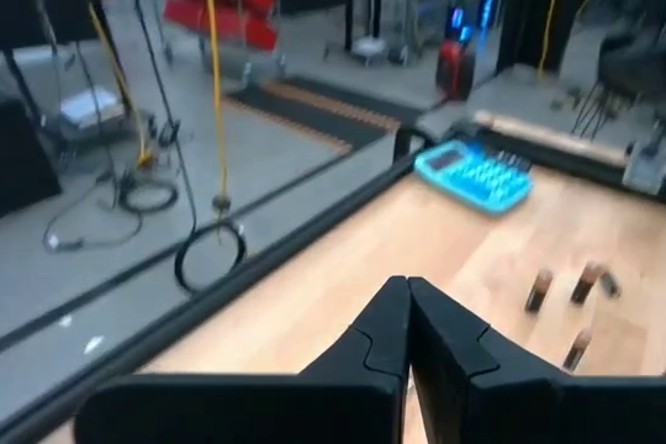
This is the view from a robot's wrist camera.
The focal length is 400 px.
Input: Bucketing x into two bins where bin 0 is the left half, which does the small dark-and-silver battery near (592,270) fall in, column 0 or column 1?
Output: Column 1
Input: If the camera pans steadily, which direction, right or left, makes the small dark-and-silver battery near (592,270) drop out of view soonest?
Output: Left
